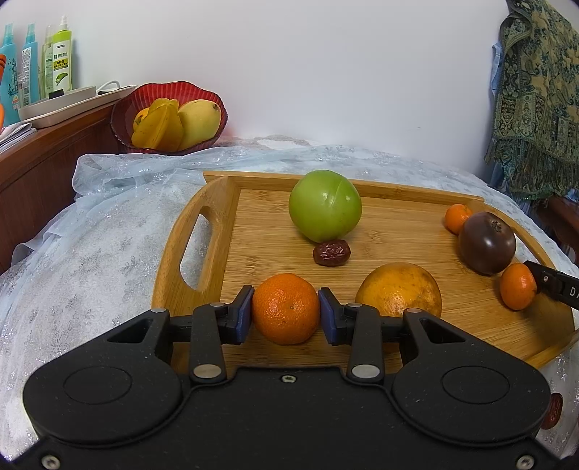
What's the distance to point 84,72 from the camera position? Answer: 46.1 centimetres.
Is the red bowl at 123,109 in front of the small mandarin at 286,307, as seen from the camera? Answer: No.
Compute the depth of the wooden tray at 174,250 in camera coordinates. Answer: 16.3 centimetres.
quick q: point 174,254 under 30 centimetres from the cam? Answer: Yes.
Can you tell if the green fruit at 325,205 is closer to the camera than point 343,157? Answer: Yes.
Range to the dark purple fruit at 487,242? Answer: 19.8 centimetres.
